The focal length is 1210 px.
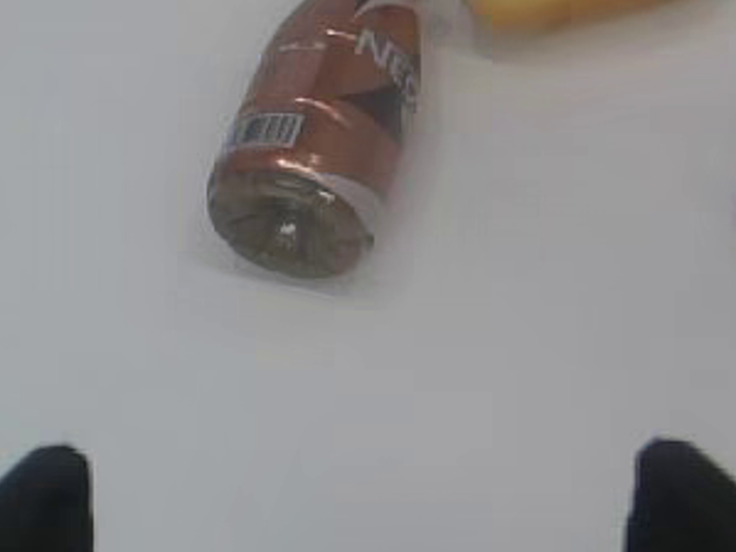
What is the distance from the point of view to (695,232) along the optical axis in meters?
0.422

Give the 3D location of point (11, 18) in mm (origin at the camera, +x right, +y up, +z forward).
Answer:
(-147, 106, 493)

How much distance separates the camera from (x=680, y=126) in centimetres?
44.9

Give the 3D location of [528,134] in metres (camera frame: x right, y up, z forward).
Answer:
(0.059, 0.053, 0.449)

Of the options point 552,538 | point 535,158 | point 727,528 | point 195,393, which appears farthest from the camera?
point 535,158

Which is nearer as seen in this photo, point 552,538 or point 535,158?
point 552,538

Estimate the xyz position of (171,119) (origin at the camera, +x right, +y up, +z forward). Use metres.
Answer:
(-0.075, 0.060, 0.459)

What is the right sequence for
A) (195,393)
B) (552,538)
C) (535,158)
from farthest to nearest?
(535,158)
(195,393)
(552,538)

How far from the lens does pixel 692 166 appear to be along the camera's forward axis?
0.439 metres

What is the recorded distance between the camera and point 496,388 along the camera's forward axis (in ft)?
1.284

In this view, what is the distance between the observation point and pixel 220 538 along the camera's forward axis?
1.203 ft

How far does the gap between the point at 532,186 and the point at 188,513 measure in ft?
0.549

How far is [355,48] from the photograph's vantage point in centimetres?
39.9

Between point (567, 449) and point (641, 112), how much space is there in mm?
143

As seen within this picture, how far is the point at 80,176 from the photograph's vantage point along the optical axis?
1.462ft

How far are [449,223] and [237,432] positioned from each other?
106 mm

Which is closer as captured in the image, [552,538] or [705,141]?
[552,538]

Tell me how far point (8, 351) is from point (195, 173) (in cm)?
9.3

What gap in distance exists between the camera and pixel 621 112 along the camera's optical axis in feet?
1.489

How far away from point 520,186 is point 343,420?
11.1 centimetres

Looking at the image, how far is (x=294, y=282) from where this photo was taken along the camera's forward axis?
0.416m

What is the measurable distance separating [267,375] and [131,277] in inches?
2.49
